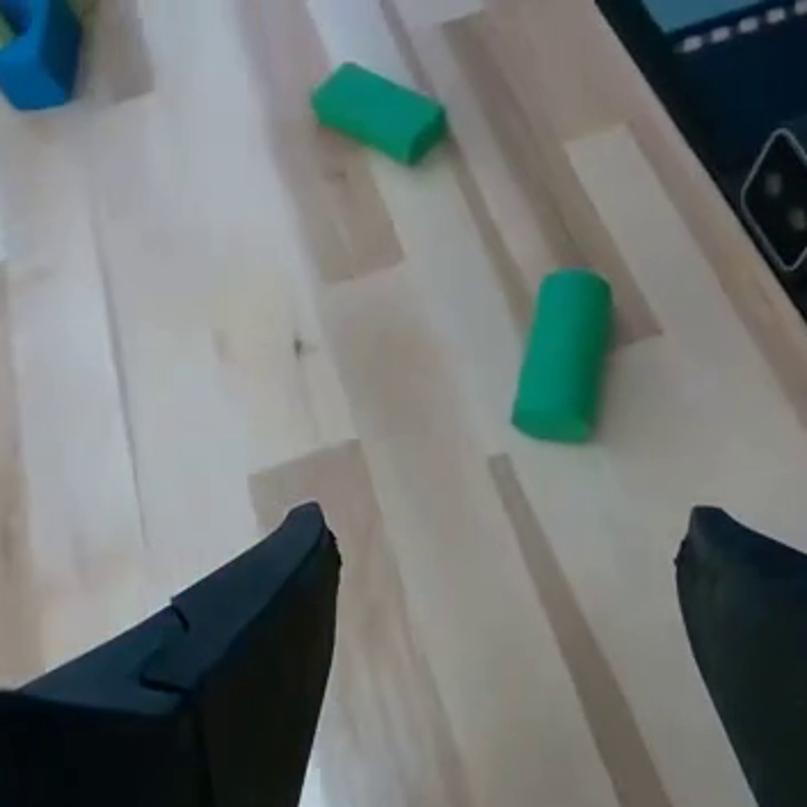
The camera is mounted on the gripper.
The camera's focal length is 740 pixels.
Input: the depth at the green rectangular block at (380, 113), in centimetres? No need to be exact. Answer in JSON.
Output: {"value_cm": 34}
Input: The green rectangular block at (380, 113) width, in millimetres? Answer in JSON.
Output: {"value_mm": 34}
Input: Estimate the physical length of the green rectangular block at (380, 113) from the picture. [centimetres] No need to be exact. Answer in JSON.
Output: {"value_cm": 7}
